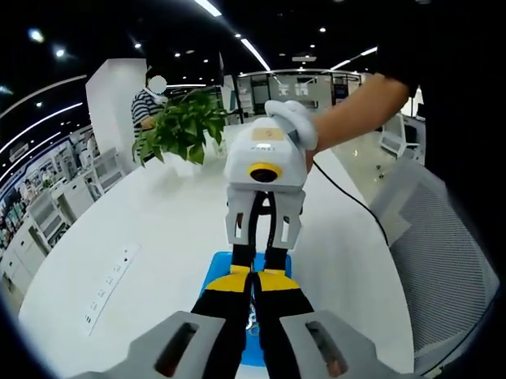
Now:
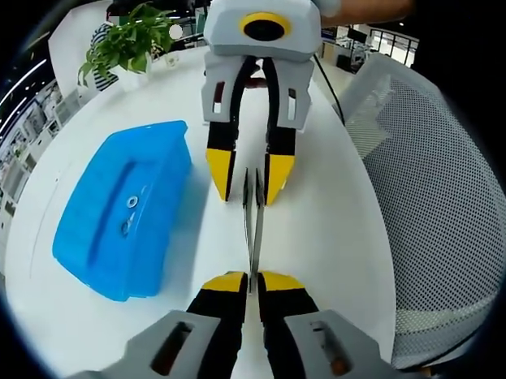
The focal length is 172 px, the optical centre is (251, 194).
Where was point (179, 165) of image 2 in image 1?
hidden
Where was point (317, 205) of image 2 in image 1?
[366, 291]
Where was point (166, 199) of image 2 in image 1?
hidden
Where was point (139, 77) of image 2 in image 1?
[194, 166]
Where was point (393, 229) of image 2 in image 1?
[412, 290]
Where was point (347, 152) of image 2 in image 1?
[382, 248]
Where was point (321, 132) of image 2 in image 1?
[364, 236]
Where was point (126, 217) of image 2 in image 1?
hidden
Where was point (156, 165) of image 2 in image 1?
hidden
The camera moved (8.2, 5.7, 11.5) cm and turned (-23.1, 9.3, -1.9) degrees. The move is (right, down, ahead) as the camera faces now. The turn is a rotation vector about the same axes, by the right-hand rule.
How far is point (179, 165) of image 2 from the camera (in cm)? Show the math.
Match in image 1: hidden, so can't triangulate
Depth by eye ~ 15.7 cm
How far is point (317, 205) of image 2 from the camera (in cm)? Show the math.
Match in image 1: (366, 291)
Lens distortion: too large to triangulate
Depth by eye ~ 15.7 cm
